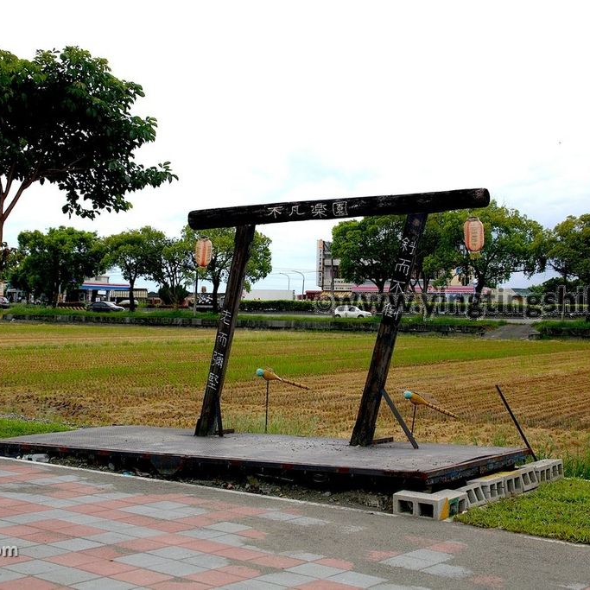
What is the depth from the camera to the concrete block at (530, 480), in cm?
810.2
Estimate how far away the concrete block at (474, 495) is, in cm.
732.8
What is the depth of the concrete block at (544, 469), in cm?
853.1
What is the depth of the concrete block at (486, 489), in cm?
758.6
